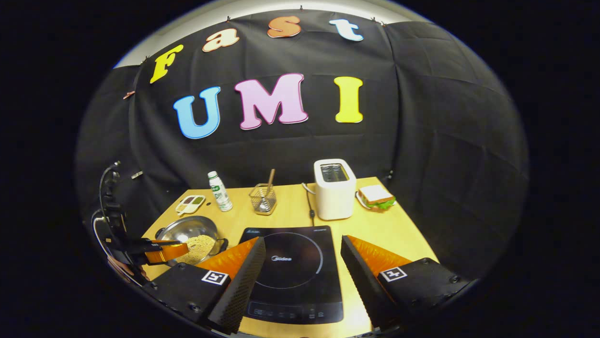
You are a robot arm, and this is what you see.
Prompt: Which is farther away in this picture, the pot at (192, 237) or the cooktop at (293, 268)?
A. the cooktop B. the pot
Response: B

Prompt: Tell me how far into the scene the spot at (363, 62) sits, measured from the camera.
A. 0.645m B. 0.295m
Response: A

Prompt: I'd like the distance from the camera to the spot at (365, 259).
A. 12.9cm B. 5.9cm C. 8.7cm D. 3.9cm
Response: C

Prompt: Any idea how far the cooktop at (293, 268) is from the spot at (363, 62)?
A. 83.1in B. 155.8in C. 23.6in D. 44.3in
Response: D

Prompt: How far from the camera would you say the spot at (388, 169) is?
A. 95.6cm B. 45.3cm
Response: A

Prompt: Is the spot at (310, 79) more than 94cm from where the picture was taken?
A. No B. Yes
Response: A

